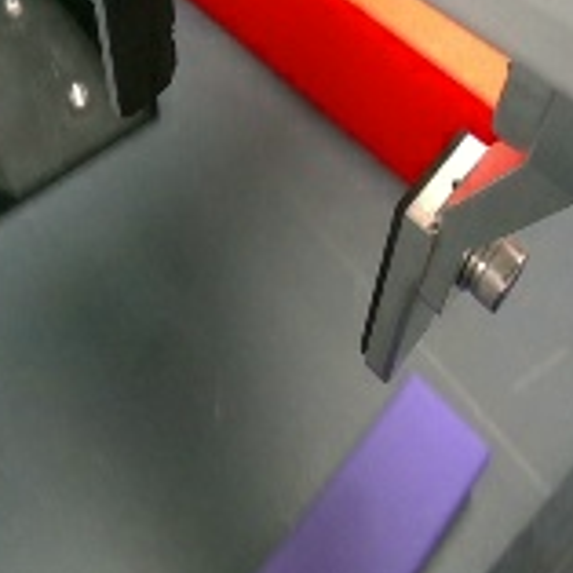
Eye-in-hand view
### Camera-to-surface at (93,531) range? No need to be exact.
18 centimeters

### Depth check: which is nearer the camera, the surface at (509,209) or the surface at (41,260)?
the surface at (509,209)

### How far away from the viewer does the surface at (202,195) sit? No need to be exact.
26 centimeters

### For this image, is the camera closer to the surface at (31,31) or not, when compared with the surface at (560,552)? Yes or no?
no

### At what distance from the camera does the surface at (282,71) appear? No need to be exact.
30 centimeters

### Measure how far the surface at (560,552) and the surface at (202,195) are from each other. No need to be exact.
17 centimeters

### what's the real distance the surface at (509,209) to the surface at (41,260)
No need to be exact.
19 centimeters

